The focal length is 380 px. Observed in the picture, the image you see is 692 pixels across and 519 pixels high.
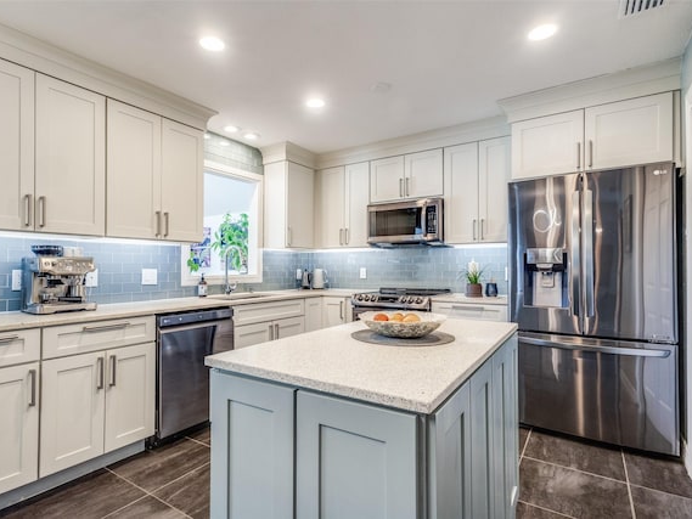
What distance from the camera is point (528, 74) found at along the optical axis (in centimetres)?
266

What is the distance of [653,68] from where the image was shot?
101 inches

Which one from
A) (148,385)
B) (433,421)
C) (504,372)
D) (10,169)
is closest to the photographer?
(433,421)

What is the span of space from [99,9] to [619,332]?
11.9 feet

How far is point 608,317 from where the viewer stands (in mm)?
2575

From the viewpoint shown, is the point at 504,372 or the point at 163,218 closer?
the point at 504,372

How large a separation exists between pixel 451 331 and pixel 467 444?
0.67 m

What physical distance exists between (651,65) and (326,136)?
261 centimetres

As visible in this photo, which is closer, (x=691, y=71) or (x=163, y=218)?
(x=691, y=71)

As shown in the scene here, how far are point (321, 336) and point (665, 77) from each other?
9.33 feet

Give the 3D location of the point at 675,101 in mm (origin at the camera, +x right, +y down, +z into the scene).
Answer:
(2164, -1040, 2533)

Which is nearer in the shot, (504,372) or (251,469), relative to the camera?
(251,469)

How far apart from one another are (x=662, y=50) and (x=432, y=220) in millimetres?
1943

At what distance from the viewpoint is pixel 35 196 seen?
7.19ft

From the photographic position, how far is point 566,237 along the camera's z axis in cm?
271

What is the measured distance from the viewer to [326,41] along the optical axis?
2.25m

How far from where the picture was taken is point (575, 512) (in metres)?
1.92

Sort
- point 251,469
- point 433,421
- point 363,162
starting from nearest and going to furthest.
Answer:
point 433,421, point 251,469, point 363,162

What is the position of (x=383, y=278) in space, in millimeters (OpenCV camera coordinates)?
(432, 223, 4384)

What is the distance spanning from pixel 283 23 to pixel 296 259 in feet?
9.73

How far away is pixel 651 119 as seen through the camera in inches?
102

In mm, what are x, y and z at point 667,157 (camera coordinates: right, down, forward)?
(2120, -676, 2546)

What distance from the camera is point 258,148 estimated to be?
4.20 meters
